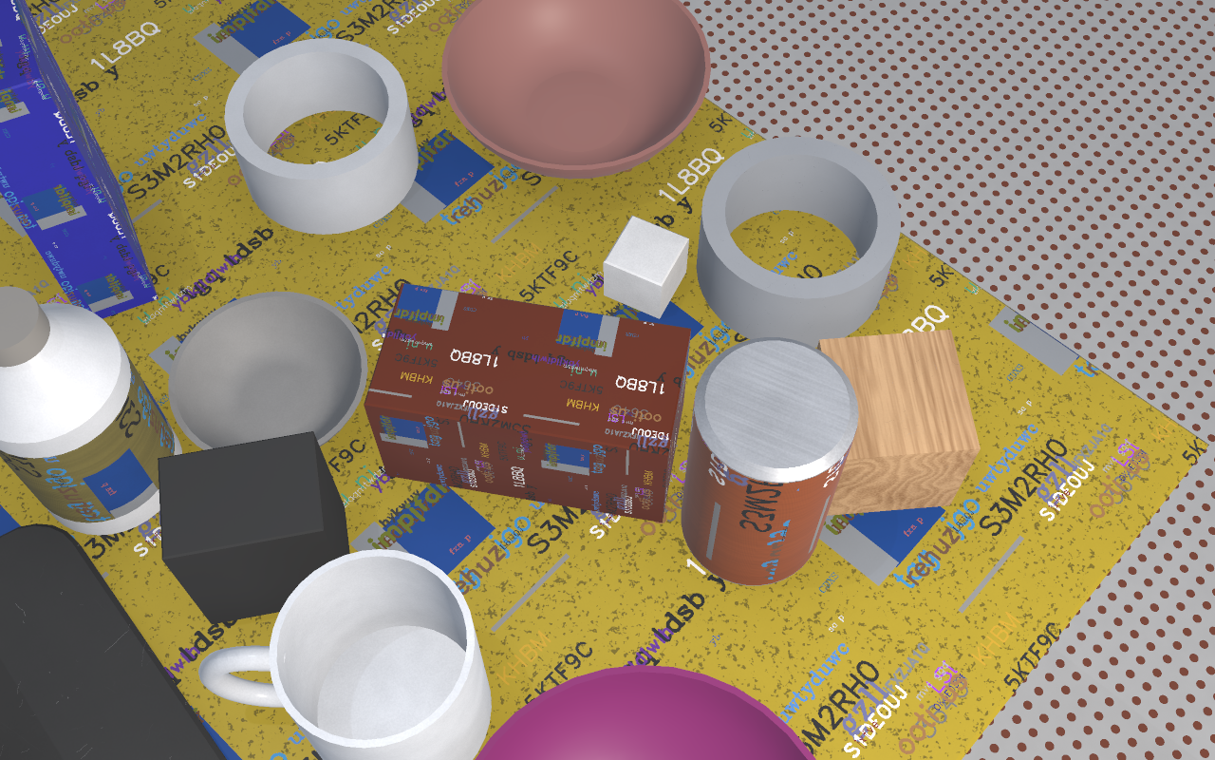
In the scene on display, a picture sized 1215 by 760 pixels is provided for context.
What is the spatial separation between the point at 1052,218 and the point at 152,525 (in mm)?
1511

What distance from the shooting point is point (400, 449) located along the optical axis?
636mm

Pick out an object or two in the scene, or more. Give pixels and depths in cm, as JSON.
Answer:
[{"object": "mug", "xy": [369, 662], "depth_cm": 61.6}]

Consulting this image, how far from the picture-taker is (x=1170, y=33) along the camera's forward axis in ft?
6.72

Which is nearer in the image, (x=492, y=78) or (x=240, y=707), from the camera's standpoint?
(x=240, y=707)

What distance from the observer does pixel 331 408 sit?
26.67 inches

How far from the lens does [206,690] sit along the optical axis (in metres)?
0.61

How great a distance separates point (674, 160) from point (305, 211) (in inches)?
7.99

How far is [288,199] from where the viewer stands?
71.2cm

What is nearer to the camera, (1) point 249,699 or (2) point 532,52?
(1) point 249,699

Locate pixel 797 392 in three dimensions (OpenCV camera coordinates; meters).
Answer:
(0.076, 0.005, 0.549)

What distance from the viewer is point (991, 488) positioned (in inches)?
26.08

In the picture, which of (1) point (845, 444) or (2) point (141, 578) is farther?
(2) point (141, 578)

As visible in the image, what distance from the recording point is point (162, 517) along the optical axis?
0.57 meters

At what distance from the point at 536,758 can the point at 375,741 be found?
0.09m

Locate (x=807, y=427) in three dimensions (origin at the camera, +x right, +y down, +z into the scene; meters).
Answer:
(0.079, 0.019, 0.542)

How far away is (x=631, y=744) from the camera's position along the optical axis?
591mm

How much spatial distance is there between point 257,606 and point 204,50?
0.35 m
